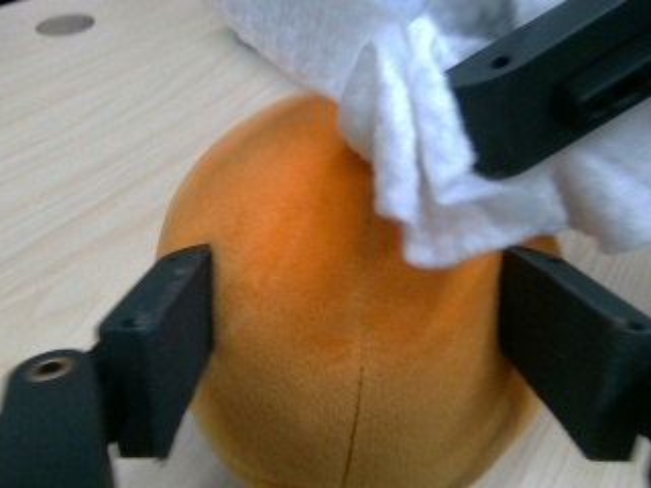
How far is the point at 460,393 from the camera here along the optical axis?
0.09 meters

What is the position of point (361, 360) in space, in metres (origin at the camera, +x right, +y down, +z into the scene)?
(0.006, 0.021, 0.080)

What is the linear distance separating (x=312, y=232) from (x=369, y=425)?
0.04 meters

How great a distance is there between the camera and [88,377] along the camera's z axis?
59mm

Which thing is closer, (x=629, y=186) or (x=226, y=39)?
(x=629, y=186)

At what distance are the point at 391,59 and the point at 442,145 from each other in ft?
0.05

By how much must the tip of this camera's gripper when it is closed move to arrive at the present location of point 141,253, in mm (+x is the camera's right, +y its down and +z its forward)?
(-97, -2, 97)

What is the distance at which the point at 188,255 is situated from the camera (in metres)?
0.09

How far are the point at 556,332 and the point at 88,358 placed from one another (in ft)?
0.25

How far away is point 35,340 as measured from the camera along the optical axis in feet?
0.58

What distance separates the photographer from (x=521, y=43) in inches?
2.58

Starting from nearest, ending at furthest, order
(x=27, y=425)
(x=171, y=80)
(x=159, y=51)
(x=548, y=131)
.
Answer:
(x=27, y=425), (x=548, y=131), (x=171, y=80), (x=159, y=51)

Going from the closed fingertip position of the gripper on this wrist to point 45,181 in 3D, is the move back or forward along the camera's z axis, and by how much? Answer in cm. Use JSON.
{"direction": "forward", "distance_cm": 12.9}

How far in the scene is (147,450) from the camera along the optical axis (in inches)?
2.60

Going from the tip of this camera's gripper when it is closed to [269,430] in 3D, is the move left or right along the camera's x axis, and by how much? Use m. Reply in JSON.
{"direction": "left", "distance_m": 0.019}

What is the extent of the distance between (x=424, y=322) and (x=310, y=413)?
0.03m

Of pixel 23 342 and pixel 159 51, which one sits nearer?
pixel 23 342

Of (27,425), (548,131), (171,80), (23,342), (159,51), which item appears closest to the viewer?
(27,425)

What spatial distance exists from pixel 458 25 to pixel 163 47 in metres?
0.35

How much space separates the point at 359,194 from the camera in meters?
0.08

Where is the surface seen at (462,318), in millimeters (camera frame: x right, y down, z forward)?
(26, 14, 85)

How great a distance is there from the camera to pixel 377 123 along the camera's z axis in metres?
0.07

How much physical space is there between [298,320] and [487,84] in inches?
1.97

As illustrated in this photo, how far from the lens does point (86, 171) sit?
0.816ft

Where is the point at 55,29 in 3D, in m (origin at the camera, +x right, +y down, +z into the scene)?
(-0.235, -0.187, 0.375)

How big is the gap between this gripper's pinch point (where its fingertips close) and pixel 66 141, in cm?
24.0

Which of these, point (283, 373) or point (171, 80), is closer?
point (283, 373)
